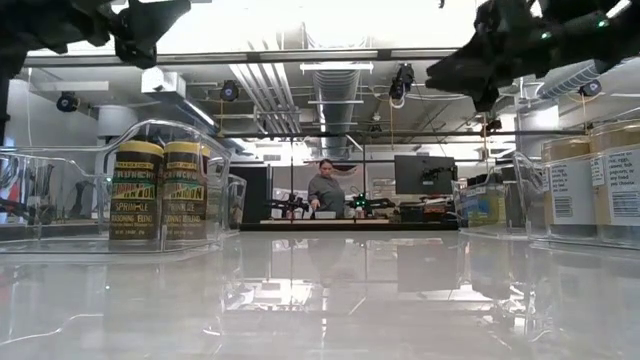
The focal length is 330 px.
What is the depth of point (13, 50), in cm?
32.5
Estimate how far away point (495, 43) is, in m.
0.376
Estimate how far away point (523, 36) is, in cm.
33.6
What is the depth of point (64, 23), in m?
0.297
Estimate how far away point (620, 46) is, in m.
0.374
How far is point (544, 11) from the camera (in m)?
0.414
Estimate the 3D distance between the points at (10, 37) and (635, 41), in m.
0.670
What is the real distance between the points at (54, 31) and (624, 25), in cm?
61.3
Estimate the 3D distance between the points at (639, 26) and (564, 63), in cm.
7.9
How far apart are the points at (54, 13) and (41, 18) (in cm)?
1.4
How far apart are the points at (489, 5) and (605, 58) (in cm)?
16.0
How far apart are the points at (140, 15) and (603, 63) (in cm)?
53.8
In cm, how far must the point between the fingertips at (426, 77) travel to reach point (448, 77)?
3.4
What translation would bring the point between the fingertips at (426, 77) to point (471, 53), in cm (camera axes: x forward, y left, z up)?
-3.6, -4.4, 1.9
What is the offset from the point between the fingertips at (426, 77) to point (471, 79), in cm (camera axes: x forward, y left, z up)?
0.3, -6.2, -0.2
